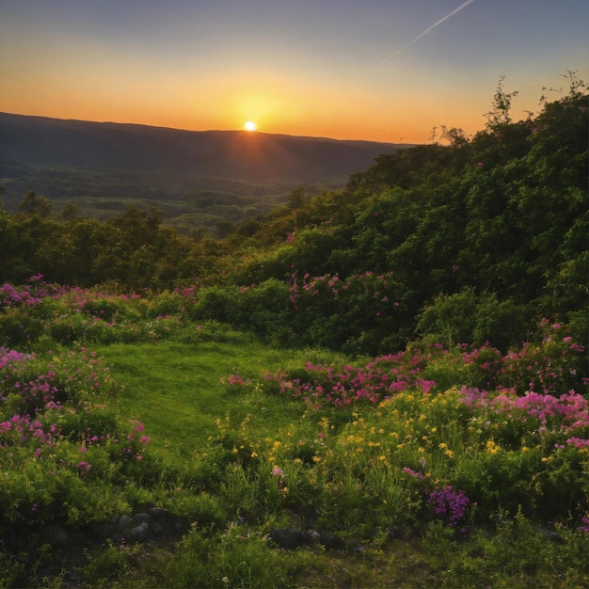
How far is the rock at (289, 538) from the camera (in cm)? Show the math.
Edge pixels: (269, 536), (305, 540)
True span: about 37.6 cm
Span in pixels = sqrt((305 - 269)^2 + (540 - 536)^2) = 36 px
Focal length: about 520 px
Depth = focal length * true span / span in pixels = 520 * 37.6 / 36 = 543.1 cm
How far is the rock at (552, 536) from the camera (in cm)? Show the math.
Edge pixels: (540, 531), (562, 539)
True span: about 24.9 cm
Span in pixels = sqrt((562 - 540)^2 + (539 - 531)^2) = 23 px
Depth = focal length * true span / span in pixels = 520 * 24.9 / 23 = 563.0 cm
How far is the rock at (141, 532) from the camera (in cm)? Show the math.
Edge pixels: (128, 532), (152, 532)
True span: about 23.6 cm
Span in pixels = 152 - 128 = 24 px
Depth = focal length * true span / span in pixels = 520 * 23.6 / 24 = 511.3 cm
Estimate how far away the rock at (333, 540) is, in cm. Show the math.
Edge pixels: (320, 541), (343, 541)
True span: about 24.2 cm
Span in pixels = 343 - 320 = 23 px
Depth = focal length * true span / span in pixels = 520 * 24.2 / 23 = 547.1 cm
